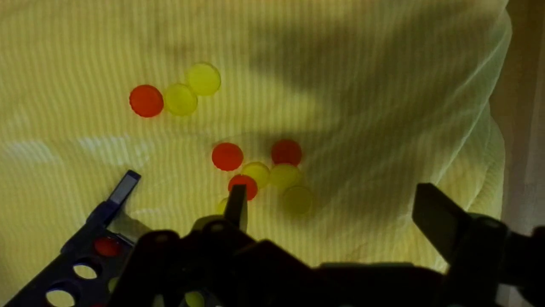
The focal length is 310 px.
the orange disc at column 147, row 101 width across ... 3.4 centimeters
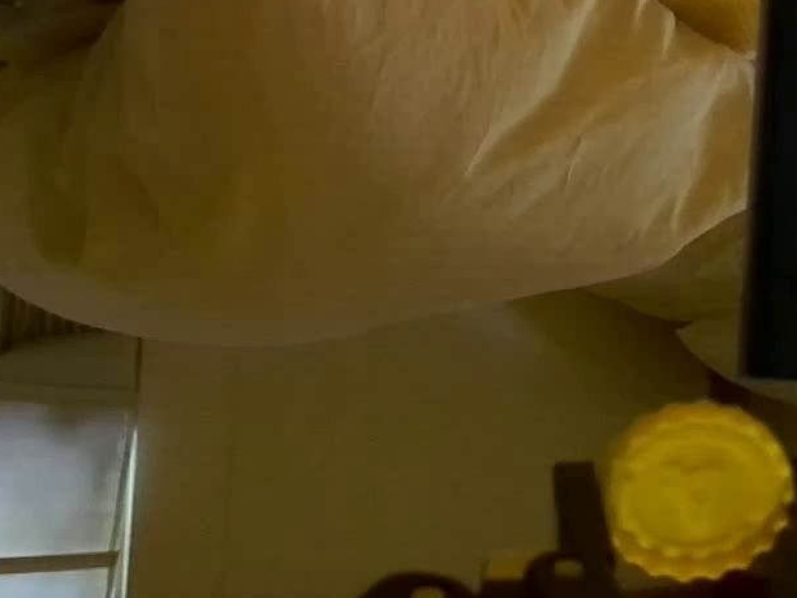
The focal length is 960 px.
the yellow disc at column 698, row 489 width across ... 3.1 centimeters
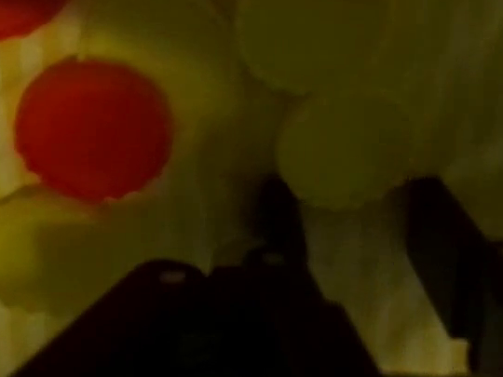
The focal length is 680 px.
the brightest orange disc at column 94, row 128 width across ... 3.0 centimeters
